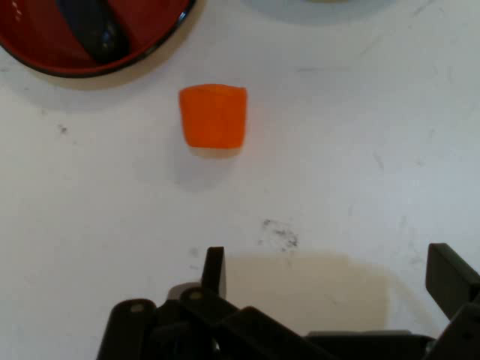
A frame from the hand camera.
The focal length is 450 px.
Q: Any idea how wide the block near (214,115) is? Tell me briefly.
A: Roughly 5.4 cm.
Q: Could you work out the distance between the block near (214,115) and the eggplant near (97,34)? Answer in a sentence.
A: It's about 13.3 cm.
